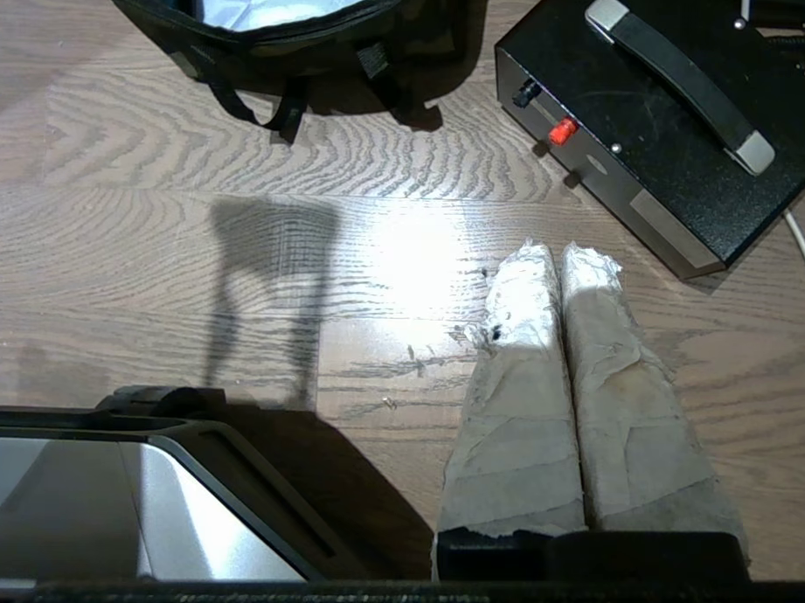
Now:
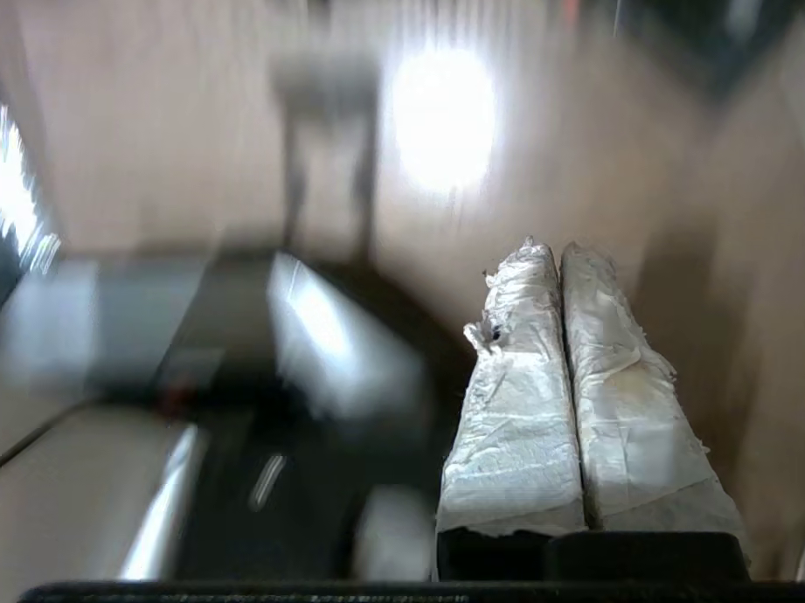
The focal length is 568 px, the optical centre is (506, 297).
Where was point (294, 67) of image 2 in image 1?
[242, 213]
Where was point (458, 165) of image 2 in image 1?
[415, 333]
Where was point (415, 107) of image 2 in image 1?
[373, 266]
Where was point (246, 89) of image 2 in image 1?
[183, 232]
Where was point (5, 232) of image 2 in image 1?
out of view
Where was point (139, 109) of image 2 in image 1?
[51, 244]
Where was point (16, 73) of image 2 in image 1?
out of view
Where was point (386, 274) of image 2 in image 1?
[315, 458]
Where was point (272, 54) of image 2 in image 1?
[217, 202]
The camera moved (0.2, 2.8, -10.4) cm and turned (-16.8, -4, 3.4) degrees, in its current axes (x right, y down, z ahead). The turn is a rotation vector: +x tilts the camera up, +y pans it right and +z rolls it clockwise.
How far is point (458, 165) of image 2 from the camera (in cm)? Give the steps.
Match in image 1: (415, 333)
Lens distortion: small
Corrected for the turn = (415, 333) rotated by (16.8, 4, -3.4) degrees = (451, 169)
Disparity in x = 451 - 458 = -7 px, too small to triangulate
Depth by eye: about 69.6 cm
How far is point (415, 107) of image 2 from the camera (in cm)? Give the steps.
Match in image 1: (373, 266)
Lens distortion: small
Corrected for the turn = (373, 266) rotated by (16.8, 4, -3.4) degrees = (401, 100)
Disparity in x = 401 - 415 = -14 px
Pixels from centre = 401 - 506 = -105 px
Depth = (focal length * move right - pixels from centre * move ahead) / disparity = (568 * 0.2 - (-105) * (-10.4)) / (-14) = (113.6 - 1092) / (-14) = -978.4 / (-14) = 69.9 cm
